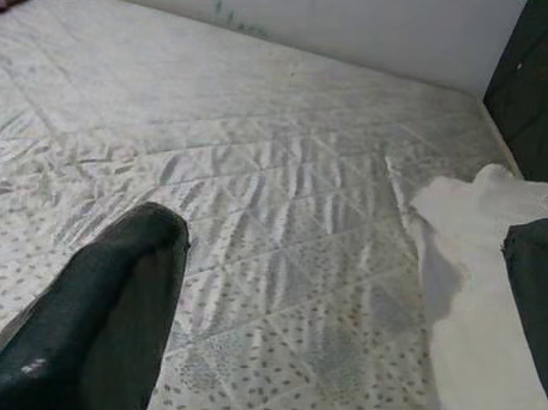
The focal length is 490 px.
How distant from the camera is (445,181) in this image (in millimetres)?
783

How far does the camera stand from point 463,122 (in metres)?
1.28

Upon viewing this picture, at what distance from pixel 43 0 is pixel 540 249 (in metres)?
1.56

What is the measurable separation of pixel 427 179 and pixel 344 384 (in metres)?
0.56

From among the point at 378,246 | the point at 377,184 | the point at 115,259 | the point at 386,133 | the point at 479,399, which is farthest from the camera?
the point at 386,133

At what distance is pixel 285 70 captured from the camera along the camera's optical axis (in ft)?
4.35

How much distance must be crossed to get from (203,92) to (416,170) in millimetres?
499

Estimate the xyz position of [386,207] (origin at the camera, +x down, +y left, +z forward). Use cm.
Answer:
(0.5, -20.6, 87.5)

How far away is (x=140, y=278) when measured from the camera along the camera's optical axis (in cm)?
7.6

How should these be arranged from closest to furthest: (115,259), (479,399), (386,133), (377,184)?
(115,259), (479,399), (377,184), (386,133)

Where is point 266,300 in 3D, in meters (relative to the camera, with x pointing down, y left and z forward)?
(0.125, 0.008, 0.639)

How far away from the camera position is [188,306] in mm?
606

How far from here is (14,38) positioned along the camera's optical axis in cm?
113.5

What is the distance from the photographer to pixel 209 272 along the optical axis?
659 mm

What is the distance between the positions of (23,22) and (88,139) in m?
0.56

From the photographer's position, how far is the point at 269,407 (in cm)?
51.7

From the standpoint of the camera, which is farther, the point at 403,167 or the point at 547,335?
the point at 403,167

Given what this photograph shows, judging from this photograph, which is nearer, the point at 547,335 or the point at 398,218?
the point at 547,335

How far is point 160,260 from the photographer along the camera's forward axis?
0.09m

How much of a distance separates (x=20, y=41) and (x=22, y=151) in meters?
0.47

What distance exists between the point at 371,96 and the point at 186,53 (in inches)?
19.55

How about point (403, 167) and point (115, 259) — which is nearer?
point (115, 259)

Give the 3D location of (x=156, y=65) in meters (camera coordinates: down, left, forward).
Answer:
(-0.331, 0.276, 1.177)
